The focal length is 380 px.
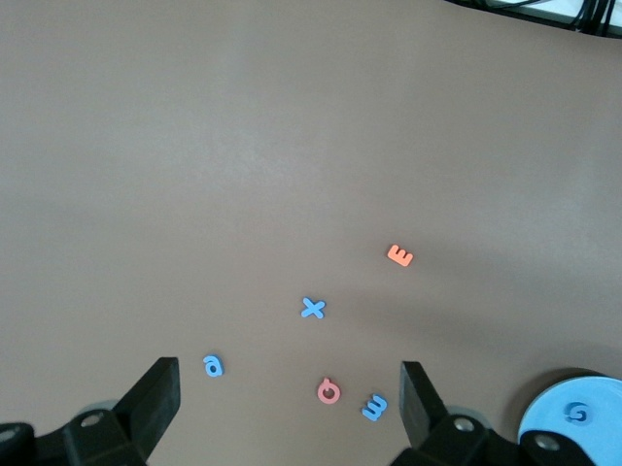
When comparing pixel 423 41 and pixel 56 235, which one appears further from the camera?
pixel 56 235

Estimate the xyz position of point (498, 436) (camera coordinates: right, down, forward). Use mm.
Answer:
(54, 59, 110)

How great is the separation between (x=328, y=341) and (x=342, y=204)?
204mm

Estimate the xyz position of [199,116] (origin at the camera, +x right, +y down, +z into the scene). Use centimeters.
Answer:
(-16.7, -17.5, 54.7)

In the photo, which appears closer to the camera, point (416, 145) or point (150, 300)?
point (416, 145)

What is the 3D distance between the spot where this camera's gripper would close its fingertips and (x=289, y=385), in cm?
44.0

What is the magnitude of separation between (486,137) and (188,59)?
437 millimetres

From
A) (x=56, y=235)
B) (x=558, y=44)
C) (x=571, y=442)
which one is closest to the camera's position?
(x=571, y=442)

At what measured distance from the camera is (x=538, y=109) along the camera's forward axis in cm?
50.8

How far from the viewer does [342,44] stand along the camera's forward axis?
0.52m

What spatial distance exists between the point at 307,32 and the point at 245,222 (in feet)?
0.93

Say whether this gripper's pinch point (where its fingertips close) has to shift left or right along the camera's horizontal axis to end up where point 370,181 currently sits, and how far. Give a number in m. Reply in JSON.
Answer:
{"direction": "right", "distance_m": 0.091}

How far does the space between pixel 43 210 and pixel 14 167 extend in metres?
0.08

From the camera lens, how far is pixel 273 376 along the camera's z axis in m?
0.57

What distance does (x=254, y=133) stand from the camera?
54.3 cm

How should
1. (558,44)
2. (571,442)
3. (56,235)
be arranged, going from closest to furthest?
(571,442) < (558,44) < (56,235)

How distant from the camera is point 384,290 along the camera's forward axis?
0.55 metres

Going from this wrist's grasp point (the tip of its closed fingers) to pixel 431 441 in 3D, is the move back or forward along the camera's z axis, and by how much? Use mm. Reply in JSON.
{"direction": "back", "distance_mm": 66}

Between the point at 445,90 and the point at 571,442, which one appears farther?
the point at 445,90

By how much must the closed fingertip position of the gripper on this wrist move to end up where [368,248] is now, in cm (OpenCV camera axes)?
(8.9, -4.7, 37.9)

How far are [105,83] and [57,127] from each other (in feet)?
0.33

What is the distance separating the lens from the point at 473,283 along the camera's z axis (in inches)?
21.08

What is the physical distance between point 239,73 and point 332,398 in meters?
0.49

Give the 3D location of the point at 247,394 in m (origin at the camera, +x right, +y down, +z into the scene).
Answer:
(-0.103, 0.243, 0.579)

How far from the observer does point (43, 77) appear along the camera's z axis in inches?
22.03

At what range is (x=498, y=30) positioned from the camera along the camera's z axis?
1.655 feet

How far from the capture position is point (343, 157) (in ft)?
1.76
